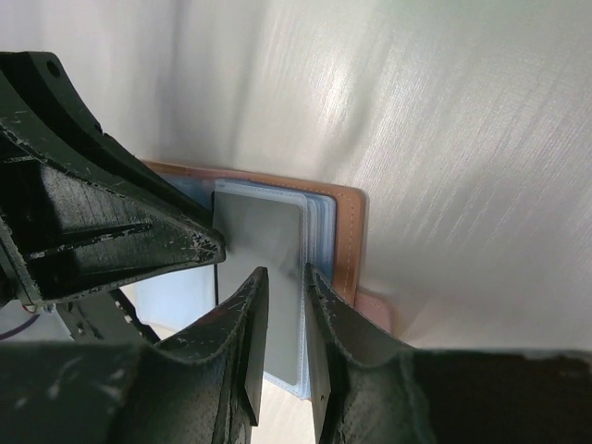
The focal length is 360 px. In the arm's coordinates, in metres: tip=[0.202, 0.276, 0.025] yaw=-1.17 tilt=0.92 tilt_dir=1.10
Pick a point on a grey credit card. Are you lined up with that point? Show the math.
Grey credit card: pixel (262, 228)
Going straight down, the gripper lands at: (297, 270)
Gap right in the picture ≈ -0.020 m
Gap up in the picture ≈ 0.015 m
Picture right, in the arm's axes = (cos(yaw), sin(yaw)) = (cos(-1.17), sin(-1.17)) = (0.390, -0.921)
Picture up, in the arm's axes = (-sin(yaw), cos(yaw)) = (0.921, 0.390)
Move = gap right * picture right + gap up * picture up = -0.020 * (0.390, -0.921) + 0.015 * (0.921, 0.390) = (0.006, 0.024) m
Goal = tip + move = (0.202, 0.276) + (0.006, 0.024) = (0.208, 0.300) m
Distance to move = sqrt(0.006^2 + 0.024^2) = 0.025 m
Lined up (within 0.02 m)? 0.025 >= 0.02, so no
